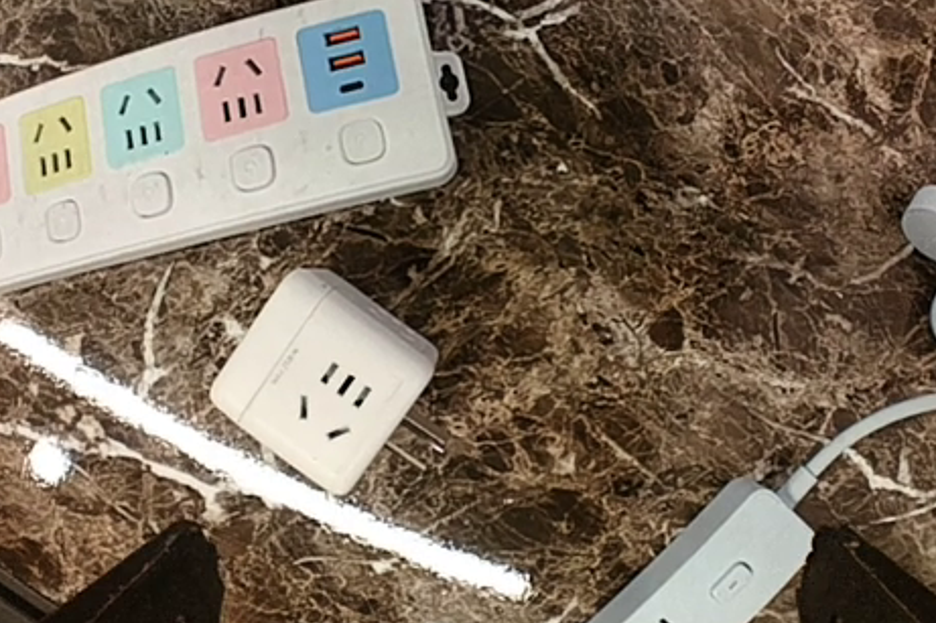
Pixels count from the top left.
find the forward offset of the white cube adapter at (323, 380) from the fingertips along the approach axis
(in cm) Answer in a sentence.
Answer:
The forward distance from the fingertips along the gripper's axis to the white cube adapter at (323, 380) is 10.6 centimetres.
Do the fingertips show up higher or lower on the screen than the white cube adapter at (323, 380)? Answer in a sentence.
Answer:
In the picture, the fingertips appear lower than the white cube adapter at (323, 380).
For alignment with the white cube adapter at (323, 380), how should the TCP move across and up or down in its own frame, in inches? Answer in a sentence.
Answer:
Aligning the claw with the white cube adapter at (323, 380) in the gripper's frame takes 2.4 inches to the left and 1.9 inches down.
